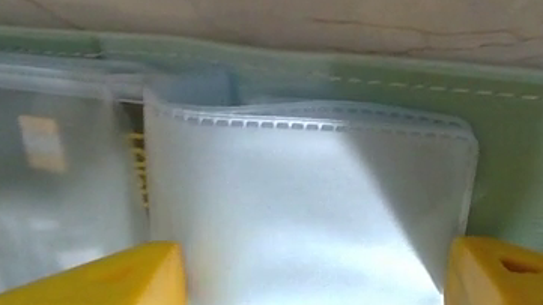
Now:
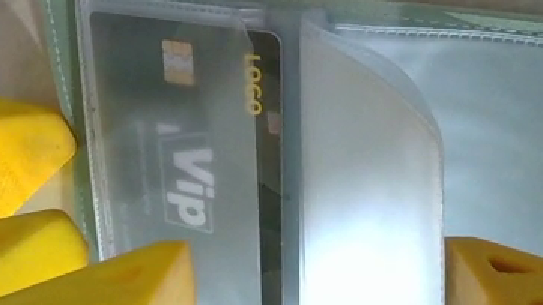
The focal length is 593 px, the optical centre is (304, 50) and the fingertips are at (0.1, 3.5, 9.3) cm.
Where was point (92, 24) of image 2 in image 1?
out of view
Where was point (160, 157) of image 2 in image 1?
[41, 257]
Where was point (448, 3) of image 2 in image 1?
[399, 59]
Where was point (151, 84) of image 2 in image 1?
[14, 170]
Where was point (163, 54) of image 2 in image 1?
[22, 133]
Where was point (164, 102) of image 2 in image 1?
[34, 192]
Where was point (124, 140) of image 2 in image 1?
out of view
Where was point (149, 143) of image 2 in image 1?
[25, 241]
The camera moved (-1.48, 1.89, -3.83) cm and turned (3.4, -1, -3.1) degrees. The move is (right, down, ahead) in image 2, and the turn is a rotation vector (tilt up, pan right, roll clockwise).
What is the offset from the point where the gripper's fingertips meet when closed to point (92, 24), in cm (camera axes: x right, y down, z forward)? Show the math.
Match in image 1: out of view, so can't triangulate
Estimated depth ~ 15.2 cm
Right of the camera = (x - centre x) * depth / focal length = (92 - 304) * 15.2 / 593 = -5.4 cm
Down from the camera = (y - centre y) * depth / focal length = (24 - 50) * 15.2 / 593 = -0.7 cm
Offset = (right, down, depth) - fingertips = (-5.4, -0.7, 15.2) - (0.1, 3.5, 9.3) = (-5.5, -4.2, 5.9) cm
Would closing now pinch that exact spot? no
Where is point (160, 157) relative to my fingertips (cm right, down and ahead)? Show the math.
Match in image 1: (41, 257)
Lens distortion: small
With the camera's turn undone = (41, 257) rotated by (-3.4, 1, 3.1) degrees = (36, 281)
Disparity in x = 36 - 160 = -124 px
Pixels from centre = 36 - 304 = -268 px
Depth = (focal length * move right - pixels from centre * move ahead) / disparity = (593 * (-1.48) - (-268) * (-3.83)) / (-124) = (-877.64 - 1026.44) / (-124) = -1904.08 / (-124) = 15.4 cm
Right of the camera = (x - centre x) * depth / focal length = (160 - 304) * 15.4 / 593 = -3.7 cm
Down from the camera = (y - centre y) * depth / focal length = (157 - 50) * 15.4 / 593 = 2.8 cm
Offset = (right, down, depth) - fingertips = (-3.7, 2.8, 15.4) - (0.1, 3.5, 9.3) = (-3.8, -0.7, 6.1) cm
Would closing now pinch that exact spot? no
